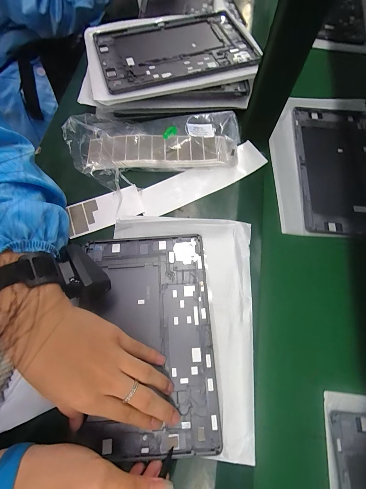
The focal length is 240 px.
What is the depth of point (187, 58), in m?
0.420
